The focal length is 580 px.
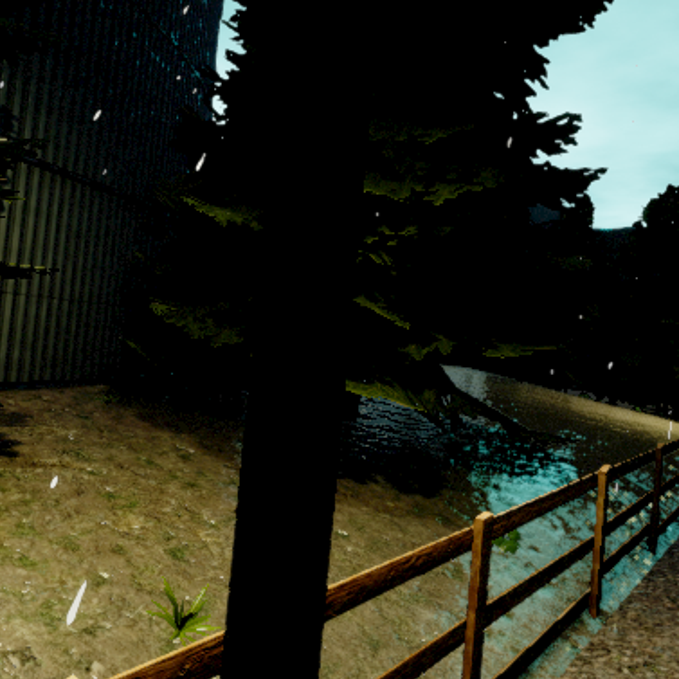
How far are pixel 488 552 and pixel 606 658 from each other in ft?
6.94

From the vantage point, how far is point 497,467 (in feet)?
29.2

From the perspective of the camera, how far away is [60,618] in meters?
3.70

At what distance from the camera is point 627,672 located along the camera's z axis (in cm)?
441

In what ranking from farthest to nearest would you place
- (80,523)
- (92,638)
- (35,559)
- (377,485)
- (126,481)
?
(377,485)
(126,481)
(80,523)
(35,559)
(92,638)

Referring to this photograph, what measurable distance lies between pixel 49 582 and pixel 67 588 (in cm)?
12

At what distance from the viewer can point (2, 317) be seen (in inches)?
304

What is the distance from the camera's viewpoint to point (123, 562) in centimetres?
447

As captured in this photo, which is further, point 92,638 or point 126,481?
point 126,481

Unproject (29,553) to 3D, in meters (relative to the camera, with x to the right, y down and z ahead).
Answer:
(-2.20, 1.53, 4.24)

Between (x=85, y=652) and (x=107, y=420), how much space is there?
4.39 m

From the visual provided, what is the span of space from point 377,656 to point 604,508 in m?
2.61

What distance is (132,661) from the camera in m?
3.61

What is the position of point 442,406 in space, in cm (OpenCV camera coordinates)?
(141, 90, 786)

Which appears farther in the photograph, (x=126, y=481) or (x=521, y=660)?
(x=126, y=481)

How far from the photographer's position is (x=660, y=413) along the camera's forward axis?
31008 millimetres

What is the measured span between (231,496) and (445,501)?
105 inches

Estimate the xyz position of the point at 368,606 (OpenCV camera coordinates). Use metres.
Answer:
(0.25, 2.19, 4.80)

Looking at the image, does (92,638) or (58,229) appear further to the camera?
(58,229)

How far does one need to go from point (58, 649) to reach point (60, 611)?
338mm

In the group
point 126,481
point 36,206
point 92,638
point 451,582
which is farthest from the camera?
point 36,206

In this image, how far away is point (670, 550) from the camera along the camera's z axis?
762 cm

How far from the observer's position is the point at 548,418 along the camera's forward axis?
15.3m
